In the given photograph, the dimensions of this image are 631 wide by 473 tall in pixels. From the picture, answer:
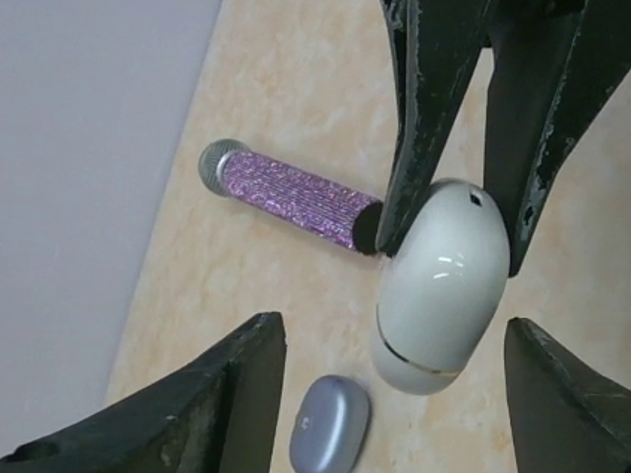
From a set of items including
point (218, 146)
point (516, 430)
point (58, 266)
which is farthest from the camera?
point (58, 266)

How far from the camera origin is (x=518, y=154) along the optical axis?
153 millimetres

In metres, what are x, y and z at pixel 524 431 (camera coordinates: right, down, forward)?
(0.038, 0.036, 0.113)

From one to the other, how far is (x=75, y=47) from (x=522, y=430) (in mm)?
698

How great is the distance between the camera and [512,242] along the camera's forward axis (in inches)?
5.92

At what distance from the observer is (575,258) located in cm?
30.5

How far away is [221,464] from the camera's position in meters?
0.097

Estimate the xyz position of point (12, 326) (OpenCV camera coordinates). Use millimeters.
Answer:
(-288, 86, 650)

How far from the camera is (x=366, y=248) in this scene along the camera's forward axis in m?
0.407

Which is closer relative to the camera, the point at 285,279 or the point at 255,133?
the point at 285,279

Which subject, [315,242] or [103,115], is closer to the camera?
[315,242]

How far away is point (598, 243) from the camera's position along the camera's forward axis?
0.974ft

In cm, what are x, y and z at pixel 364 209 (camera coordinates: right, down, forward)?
(3.1, -1.6, 39.8)

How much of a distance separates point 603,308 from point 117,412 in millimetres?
248

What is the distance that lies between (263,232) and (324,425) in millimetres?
216

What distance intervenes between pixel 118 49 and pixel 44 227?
21.1cm

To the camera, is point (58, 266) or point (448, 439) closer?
point (448, 439)

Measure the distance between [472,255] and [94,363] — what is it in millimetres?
630

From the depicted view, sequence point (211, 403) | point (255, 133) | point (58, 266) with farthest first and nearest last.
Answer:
point (58, 266)
point (255, 133)
point (211, 403)

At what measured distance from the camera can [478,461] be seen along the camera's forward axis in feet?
1.016

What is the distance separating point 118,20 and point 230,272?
0.346 metres

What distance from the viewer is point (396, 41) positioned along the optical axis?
0.191m

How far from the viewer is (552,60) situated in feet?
0.481
